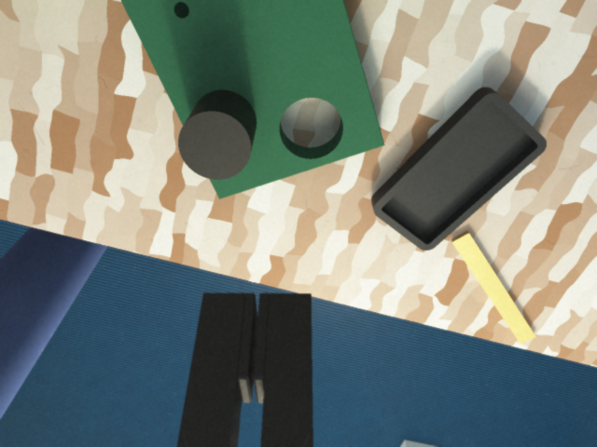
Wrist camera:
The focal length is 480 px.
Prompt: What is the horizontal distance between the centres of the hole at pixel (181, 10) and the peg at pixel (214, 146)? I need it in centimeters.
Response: around 6.1 centimeters

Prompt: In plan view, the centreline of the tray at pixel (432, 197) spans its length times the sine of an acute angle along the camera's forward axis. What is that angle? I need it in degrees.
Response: around 51°

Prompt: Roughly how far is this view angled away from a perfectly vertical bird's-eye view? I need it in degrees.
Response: around 30°

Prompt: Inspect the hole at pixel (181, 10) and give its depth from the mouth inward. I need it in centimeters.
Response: around 0.8 centimeters

